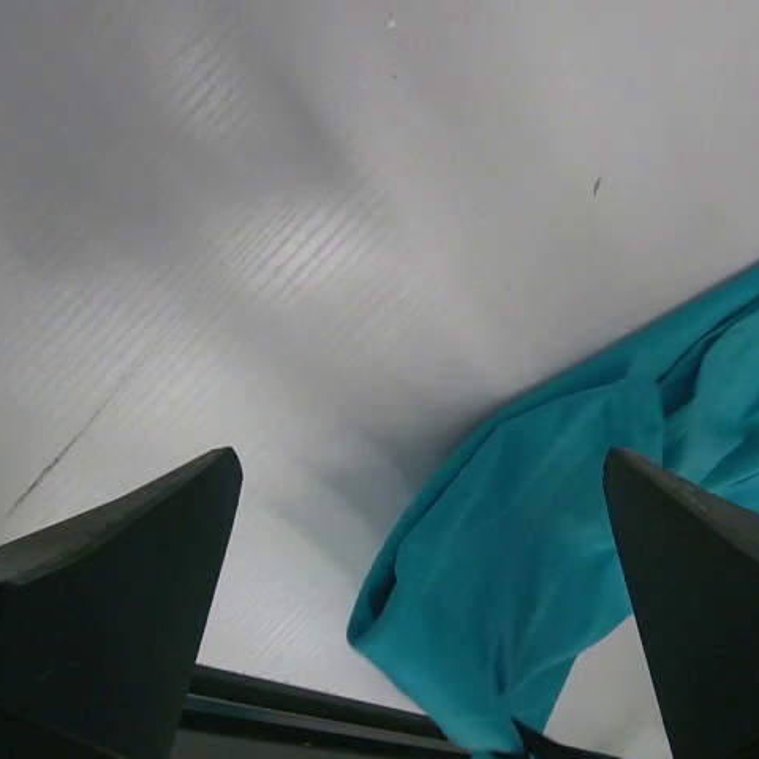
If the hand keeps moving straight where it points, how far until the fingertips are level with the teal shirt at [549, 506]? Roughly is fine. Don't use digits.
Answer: Seven centimetres.
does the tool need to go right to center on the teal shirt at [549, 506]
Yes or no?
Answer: Yes.
